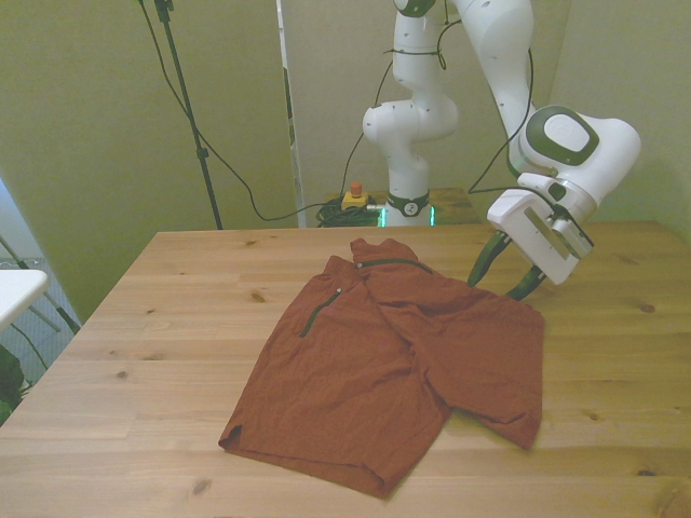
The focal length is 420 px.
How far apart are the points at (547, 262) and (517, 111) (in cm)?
29.3
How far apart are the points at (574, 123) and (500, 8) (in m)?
0.224
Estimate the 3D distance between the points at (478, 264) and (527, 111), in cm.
32.2
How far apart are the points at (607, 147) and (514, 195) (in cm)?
16.1
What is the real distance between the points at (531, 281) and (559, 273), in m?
0.051
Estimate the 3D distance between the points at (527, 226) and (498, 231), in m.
0.044
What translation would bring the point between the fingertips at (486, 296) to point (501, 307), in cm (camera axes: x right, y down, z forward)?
3.1, 2.0, 1.6
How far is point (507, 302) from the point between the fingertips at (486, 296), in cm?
4.4
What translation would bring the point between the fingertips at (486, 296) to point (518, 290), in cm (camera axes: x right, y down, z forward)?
5.8, -0.8, 0.8
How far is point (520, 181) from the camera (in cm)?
67.2
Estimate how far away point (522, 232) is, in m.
0.662
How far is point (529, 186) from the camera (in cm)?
65.3
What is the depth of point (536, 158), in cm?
68.1
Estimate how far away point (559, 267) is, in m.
0.708
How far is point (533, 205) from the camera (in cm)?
65.2
